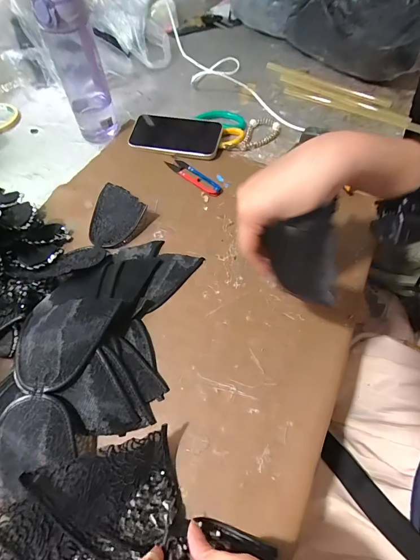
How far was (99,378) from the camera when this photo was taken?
0.317 m

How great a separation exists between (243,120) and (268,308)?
1.247 ft

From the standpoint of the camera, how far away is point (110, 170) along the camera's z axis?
1.741 ft

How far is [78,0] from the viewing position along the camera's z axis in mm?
442

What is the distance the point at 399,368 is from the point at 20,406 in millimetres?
462

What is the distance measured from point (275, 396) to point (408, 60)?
0.651 m

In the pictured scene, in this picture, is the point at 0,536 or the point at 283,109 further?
the point at 283,109

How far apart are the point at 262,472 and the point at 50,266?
34.5 centimetres

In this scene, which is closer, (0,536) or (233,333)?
(0,536)

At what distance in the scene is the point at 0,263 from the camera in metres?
0.397

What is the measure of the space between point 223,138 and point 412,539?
58.6 centimetres

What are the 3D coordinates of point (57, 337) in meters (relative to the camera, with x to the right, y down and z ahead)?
(-0.155, 0.058, 0.320)

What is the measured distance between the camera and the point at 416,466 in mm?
341

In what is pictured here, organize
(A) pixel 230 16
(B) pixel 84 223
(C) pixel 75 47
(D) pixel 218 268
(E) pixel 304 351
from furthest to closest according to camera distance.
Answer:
(A) pixel 230 16, (C) pixel 75 47, (B) pixel 84 223, (D) pixel 218 268, (E) pixel 304 351

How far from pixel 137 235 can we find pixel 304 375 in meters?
0.287

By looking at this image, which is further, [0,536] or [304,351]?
[304,351]

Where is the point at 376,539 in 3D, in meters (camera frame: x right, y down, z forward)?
(0.180, 0.281, 0.340)

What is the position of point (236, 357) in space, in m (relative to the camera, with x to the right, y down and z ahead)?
(0.030, 0.087, 0.357)

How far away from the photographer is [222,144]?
0.539m

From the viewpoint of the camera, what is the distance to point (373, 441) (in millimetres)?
381

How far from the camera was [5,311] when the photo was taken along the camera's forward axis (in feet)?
1.165

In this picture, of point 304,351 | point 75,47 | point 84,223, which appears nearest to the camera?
point 304,351

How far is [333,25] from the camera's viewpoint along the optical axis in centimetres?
61.6
